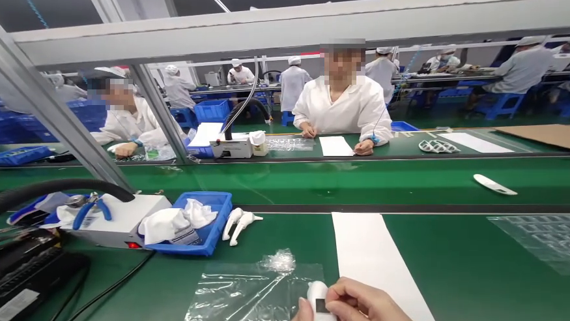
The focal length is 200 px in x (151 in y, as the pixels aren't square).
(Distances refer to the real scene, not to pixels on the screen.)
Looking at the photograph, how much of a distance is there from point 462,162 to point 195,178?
3.564 feet

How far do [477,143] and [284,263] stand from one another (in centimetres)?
105.7

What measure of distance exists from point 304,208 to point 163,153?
765mm

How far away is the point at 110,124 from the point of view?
1280mm

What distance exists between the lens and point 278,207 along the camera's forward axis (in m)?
0.535

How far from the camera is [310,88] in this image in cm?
110.2

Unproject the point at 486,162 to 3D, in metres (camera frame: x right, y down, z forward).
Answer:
(0.730, 0.013, 0.784)

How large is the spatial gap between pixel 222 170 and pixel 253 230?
0.512 meters

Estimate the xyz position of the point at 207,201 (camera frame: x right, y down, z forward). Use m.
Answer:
(-0.215, 0.150, 0.537)

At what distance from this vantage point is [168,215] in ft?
1.164

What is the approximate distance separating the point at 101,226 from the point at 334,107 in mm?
1056

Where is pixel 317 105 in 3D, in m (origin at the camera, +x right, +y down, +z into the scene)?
(0.157, -0.356, 1.079)

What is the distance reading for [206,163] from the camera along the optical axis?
2.859 feet

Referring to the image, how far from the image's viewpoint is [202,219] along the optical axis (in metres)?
0.487

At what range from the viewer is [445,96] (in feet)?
15.380

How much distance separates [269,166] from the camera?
38.09 inches

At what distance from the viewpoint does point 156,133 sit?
3.247 feet
